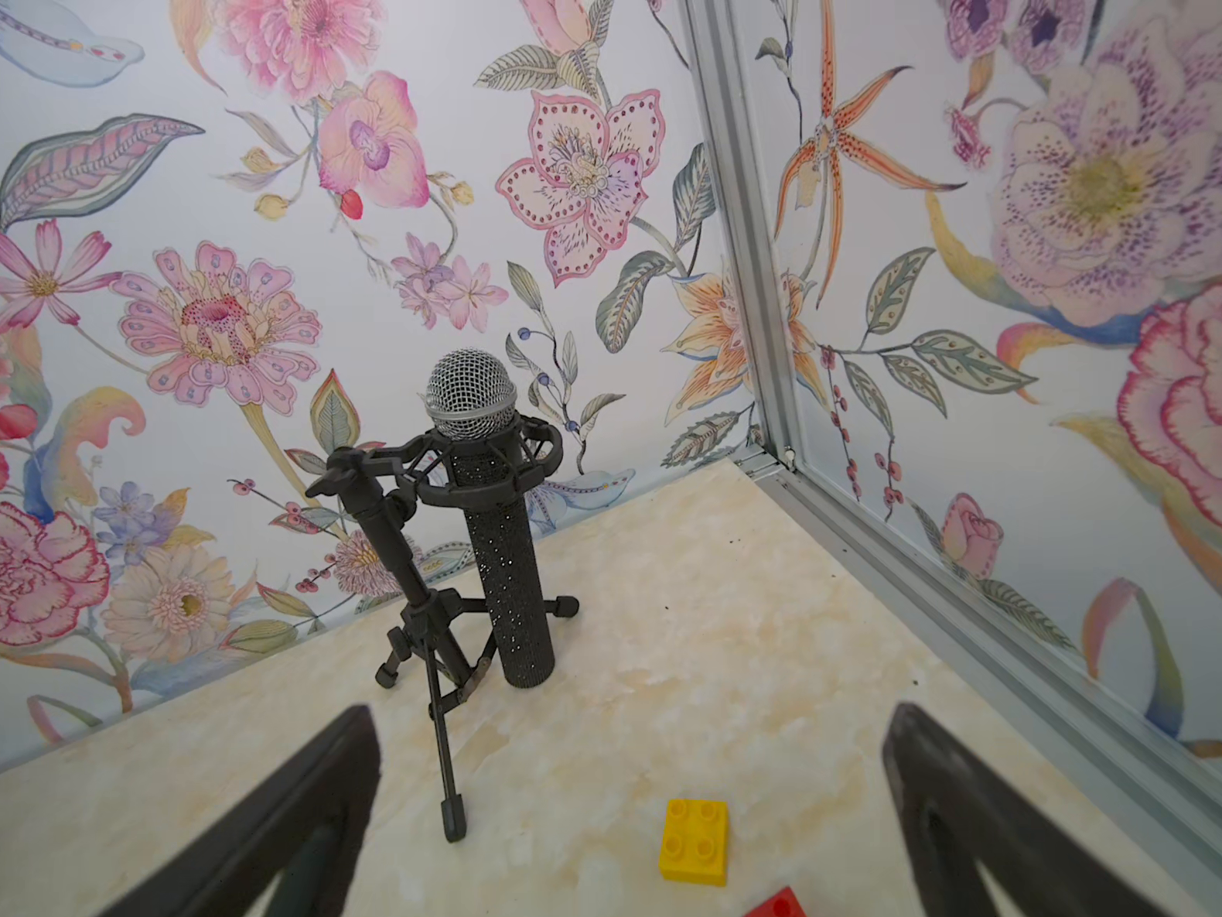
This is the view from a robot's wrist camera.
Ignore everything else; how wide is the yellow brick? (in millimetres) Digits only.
32
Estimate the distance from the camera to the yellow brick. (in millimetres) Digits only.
259
